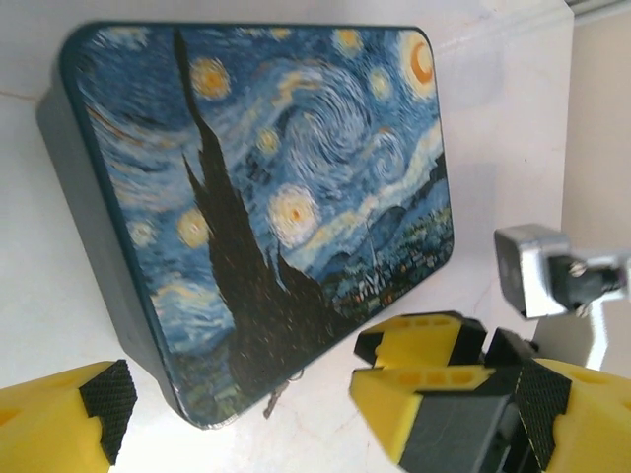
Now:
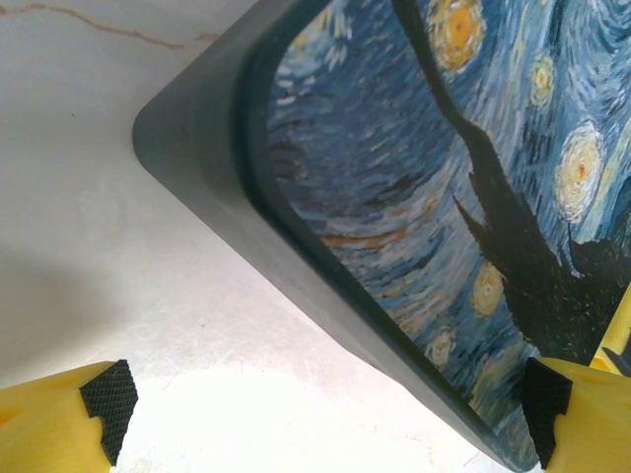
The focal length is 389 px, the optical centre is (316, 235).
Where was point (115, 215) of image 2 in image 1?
out of view
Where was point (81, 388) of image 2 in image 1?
on the gripper
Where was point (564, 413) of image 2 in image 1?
on the gripper
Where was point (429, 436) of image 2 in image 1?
[294, 402]
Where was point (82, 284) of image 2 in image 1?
out of view
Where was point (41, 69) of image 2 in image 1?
out of view
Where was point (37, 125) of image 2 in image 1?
out of view
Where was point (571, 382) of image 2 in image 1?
on the gripper
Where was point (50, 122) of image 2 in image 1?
out of view
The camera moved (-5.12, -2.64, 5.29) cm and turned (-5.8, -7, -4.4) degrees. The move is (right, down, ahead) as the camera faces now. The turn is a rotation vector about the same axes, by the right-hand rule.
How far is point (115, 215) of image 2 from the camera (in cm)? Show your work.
Same point in image 1: out of view, so can't triangulate
Estimated depth ≈ 10.2 cm
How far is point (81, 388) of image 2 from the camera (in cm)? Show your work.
Same point in image 1: it moves with the camera, so can't triangulate
Estimated depth ≈ 7.7 cm
